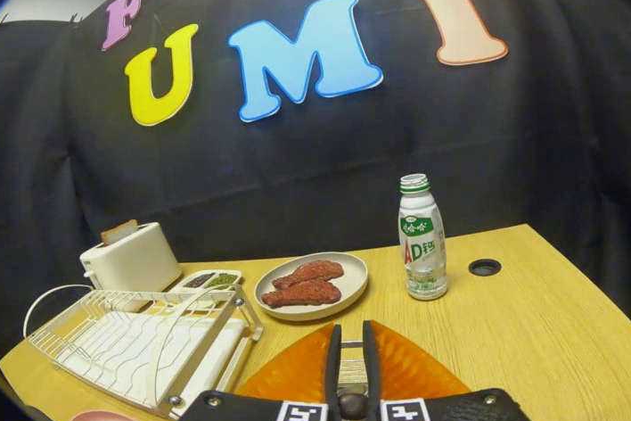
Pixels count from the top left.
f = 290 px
[request] From the camera's view, does the orange ribbed plate at pixel (413,373) sit to the right or to the left of the small divided tray at pixel (210,281)?
[reply] right
[request] In the wrist camera image, which vertical direction is the small white bottle at pixel (422,237) from the orange ribbed plate at pixel (413,373)? Reply with down or up.
[reply] up
[request] Which way along the image's horizontal axis does the small divided tray at pixel (210,281) need to go to meet the small white bottle at pixel (422,237)? Reply with left or right.
[reply] right
[request] At a 3.1 cm opening, is the small white bottle at pixel (422,237) too wide for the gripper fingers? Yes or no?
[reply] yes
